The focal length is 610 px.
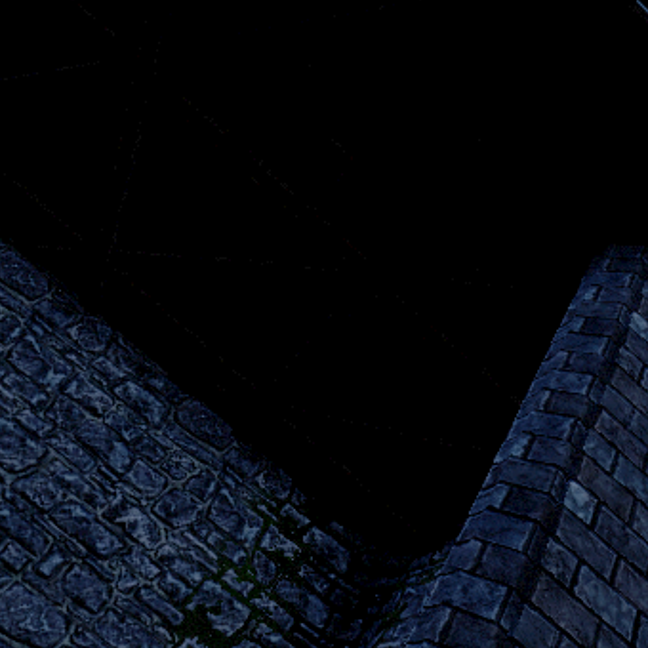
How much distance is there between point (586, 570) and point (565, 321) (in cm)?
189

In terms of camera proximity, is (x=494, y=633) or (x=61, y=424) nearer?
(x=494, y=633)

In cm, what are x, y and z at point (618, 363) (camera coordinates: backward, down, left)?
(-367, 26, -173)

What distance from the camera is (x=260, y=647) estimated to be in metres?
7.66

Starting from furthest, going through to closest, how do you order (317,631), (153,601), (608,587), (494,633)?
1. (317,631)
2. (153,601)
3. (608,587)
4. (494,633)

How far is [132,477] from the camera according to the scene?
812cm

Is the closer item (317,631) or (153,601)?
(153,601)

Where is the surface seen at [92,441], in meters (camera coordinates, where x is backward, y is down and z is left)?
(-8.15, 1.66, 3.21)

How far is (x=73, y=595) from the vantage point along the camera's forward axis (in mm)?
7039

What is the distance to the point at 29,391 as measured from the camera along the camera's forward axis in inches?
320

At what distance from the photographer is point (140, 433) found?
27.9 feet

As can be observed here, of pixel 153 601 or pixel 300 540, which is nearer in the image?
pixel 153 601

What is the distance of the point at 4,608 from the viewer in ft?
21.9

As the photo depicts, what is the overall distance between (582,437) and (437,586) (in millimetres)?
1169

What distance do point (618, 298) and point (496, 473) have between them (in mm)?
1665

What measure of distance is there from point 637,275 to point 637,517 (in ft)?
6.14

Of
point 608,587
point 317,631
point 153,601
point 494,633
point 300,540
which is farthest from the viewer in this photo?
point 300,540

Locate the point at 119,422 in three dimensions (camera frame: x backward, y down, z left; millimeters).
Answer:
(-8455, 1445, 2928)

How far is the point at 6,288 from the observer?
8774 mm

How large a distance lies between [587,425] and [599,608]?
0.99 metres

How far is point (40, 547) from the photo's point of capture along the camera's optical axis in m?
7.17

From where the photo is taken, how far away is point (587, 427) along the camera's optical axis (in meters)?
3.30

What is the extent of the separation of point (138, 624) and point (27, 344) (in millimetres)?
4142
